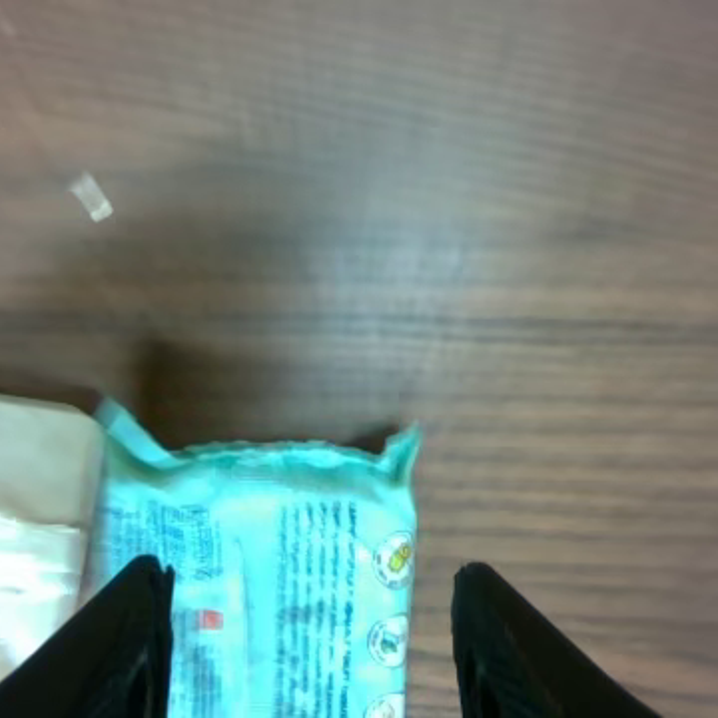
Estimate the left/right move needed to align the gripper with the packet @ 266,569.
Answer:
1.5 cm to the left.
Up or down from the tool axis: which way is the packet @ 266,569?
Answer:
Down.
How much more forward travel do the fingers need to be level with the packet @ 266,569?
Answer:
4.3 cm.
